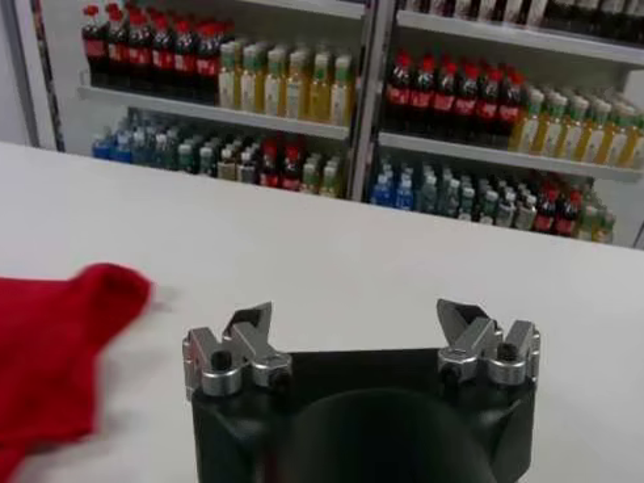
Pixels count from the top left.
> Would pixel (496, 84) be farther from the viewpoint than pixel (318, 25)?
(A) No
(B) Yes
A
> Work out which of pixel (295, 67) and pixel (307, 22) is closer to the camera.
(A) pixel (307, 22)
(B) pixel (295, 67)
B
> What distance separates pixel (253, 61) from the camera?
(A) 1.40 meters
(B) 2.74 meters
A
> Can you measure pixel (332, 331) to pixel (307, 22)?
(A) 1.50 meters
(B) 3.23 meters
A
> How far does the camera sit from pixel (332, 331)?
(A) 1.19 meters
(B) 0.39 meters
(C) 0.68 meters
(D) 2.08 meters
B
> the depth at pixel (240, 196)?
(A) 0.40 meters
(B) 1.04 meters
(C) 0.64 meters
C
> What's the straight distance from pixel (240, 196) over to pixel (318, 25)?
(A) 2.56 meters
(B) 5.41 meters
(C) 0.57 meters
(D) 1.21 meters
D
